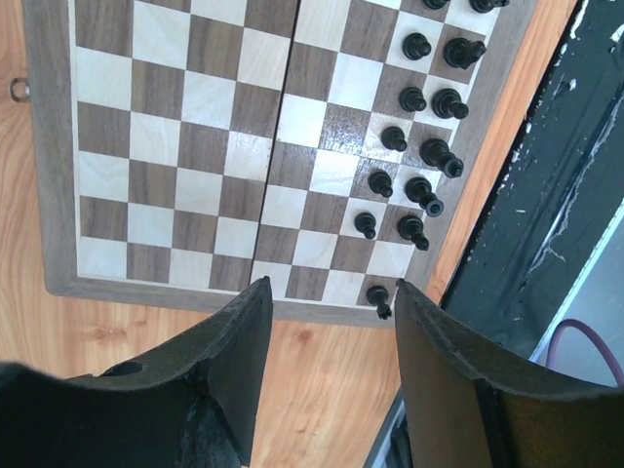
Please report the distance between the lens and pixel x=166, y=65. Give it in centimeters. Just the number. 25.3
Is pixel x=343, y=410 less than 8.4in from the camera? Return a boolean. False
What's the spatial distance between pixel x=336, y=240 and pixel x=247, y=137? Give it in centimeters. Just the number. 9.9
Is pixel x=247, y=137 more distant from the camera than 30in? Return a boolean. False
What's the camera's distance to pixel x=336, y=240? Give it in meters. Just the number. 0.318
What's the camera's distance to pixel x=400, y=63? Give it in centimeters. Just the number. 26.4
